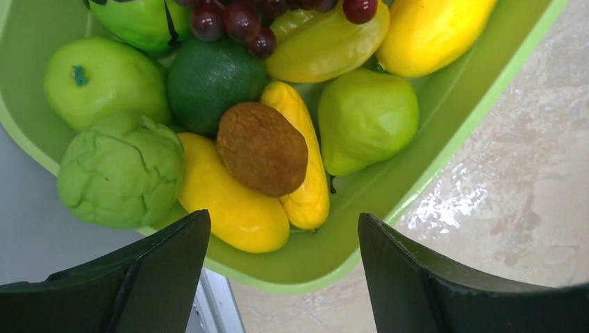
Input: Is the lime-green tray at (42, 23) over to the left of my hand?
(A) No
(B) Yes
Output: (B)
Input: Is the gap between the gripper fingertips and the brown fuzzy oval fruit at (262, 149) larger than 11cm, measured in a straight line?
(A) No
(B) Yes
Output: (A)
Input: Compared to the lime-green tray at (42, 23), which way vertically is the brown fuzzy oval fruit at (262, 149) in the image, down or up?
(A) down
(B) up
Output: (A)
